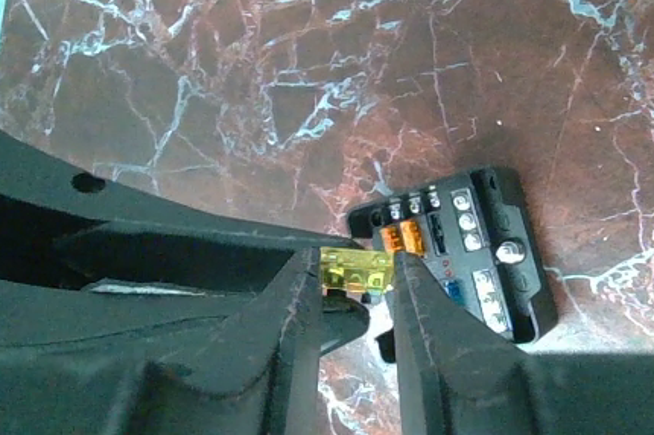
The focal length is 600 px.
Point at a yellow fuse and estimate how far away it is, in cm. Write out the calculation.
Pixel: (355, 269)
Edge pixels: (355, 291), (358, 250)
Apparent size = √((358 − 355)² + (291 − 250)²) = 41 px
True size ≈ 1.0 cm
Distance = focal length × true size ÷ apparent size = 600 × 1.0 ÷ 41 = 14.6 cm
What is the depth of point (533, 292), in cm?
27.9
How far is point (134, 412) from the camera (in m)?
0.03
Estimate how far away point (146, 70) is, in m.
0.46
